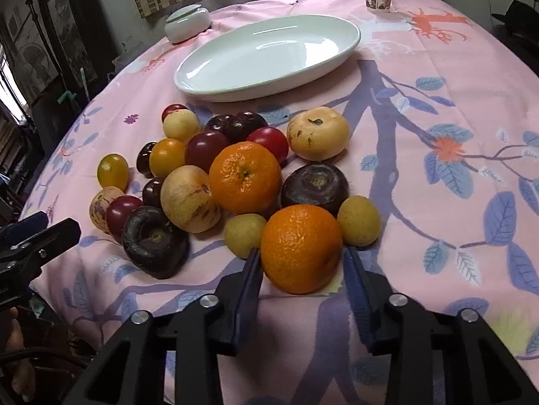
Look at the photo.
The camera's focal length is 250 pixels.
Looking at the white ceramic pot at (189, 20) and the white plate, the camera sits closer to the white plate.
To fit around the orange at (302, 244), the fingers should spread 38 mm.
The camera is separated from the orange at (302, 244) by 105 mm.
